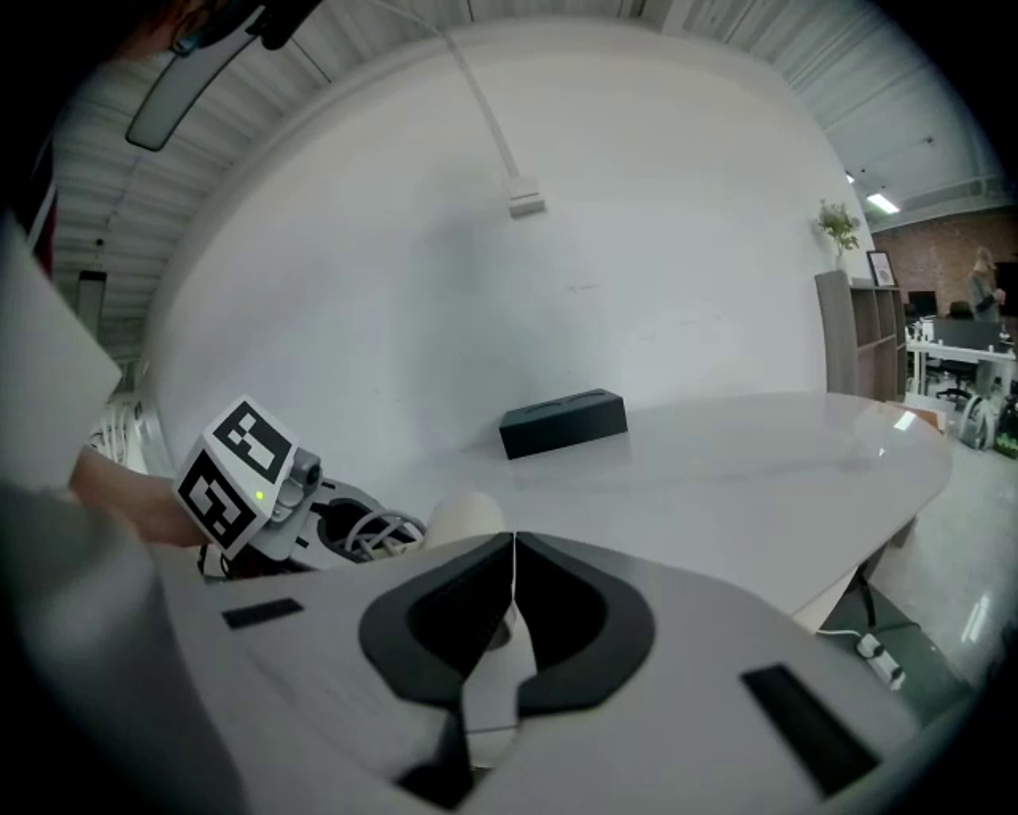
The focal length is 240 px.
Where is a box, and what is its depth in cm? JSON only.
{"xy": [565, 422], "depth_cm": 44.3}
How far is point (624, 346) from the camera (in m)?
0.54
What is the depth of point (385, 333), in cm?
57.9
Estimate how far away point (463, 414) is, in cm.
60.6
